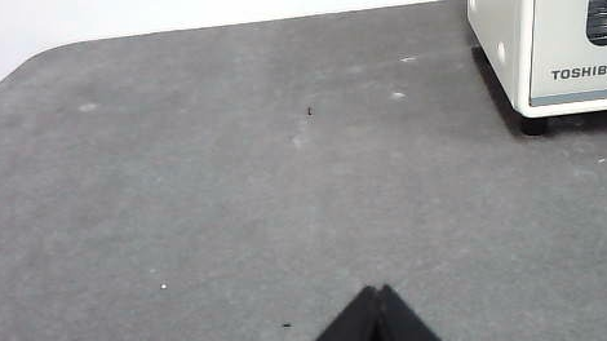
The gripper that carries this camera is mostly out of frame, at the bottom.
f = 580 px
Q: Along the approach direction, how far is the oven at [606, 27] past the fingertips?
A. 0.126 m
B. 0.266 m
A: B. 0.266 m
Q: Which way should the end effector shift to line up with the oven at [606, 27], left or right?
A. left
B. right
A: B. right
Q: The oven at [606, 27] - up or down from the tool axis in the wrist image?
A. up
B. down
A: A. up
